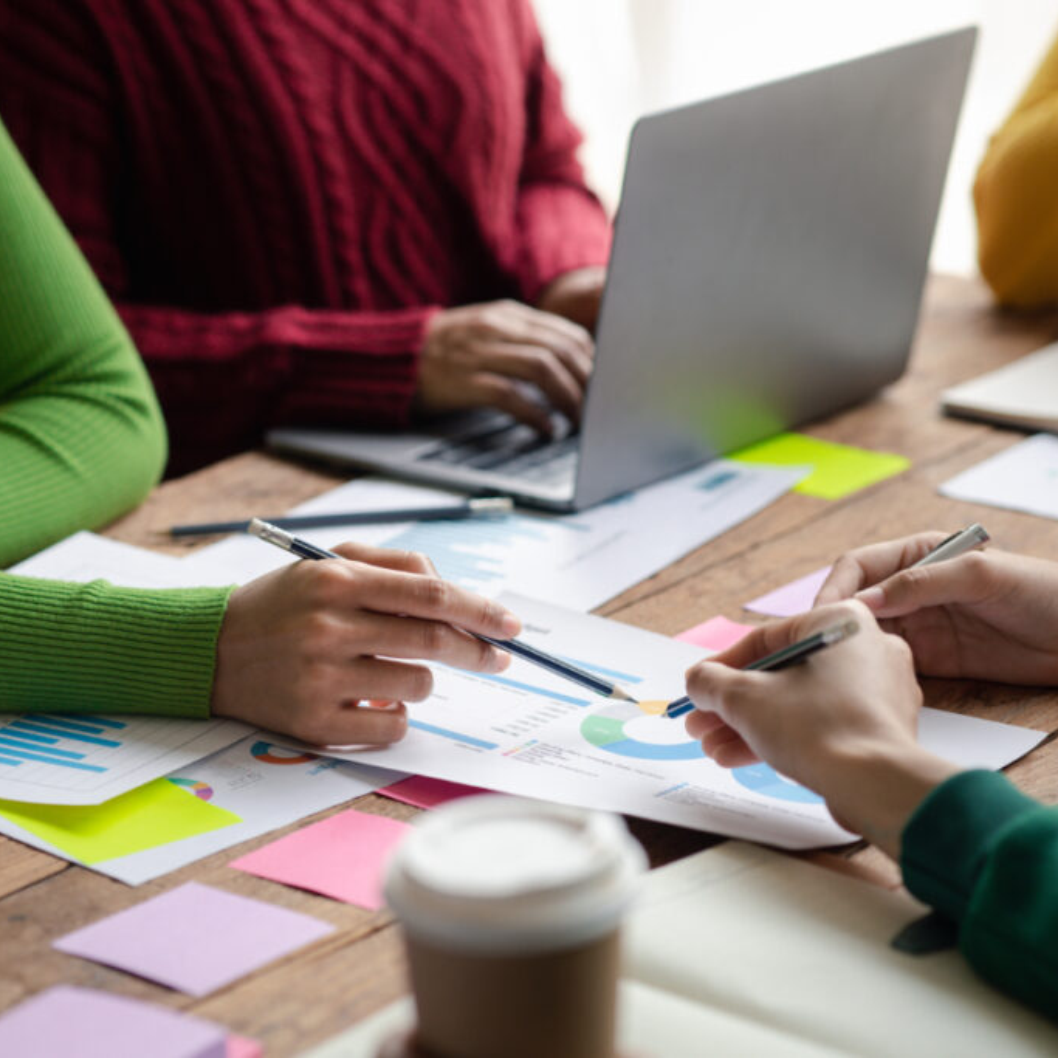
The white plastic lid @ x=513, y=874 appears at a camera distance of 68.9 cm.
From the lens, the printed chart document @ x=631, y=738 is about 99.6 cm away.
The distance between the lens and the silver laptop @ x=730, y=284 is 127.8 cm.
